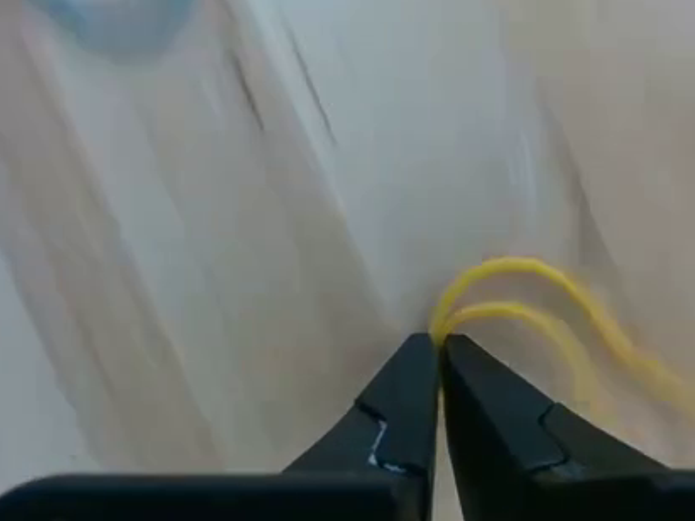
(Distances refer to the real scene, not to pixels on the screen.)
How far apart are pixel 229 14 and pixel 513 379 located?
8.9 centimetres

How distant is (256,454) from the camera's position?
0.117 metres

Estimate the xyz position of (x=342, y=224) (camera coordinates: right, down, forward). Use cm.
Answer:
(-0.1, -0.7, 11.2)

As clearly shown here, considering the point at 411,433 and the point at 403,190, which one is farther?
the point at 403,190

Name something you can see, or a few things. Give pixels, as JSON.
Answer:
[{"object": "yellow rubber band", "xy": [563, 283]}]

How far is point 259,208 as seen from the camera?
115 mm

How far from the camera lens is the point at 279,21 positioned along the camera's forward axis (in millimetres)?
112

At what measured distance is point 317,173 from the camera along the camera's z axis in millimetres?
112

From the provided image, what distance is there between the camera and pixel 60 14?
0.393 ft

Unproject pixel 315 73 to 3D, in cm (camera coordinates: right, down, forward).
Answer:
(-0.6, -3.7, 11.2)

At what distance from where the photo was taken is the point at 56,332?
4.85 inches

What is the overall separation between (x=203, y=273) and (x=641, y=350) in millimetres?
89

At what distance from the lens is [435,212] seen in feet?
0.357

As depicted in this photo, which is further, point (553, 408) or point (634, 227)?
point (634, 227)

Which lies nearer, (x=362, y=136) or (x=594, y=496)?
(x=594, y=496)

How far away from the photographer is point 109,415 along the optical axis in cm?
12.2

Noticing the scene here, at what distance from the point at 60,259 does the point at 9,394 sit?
32mm
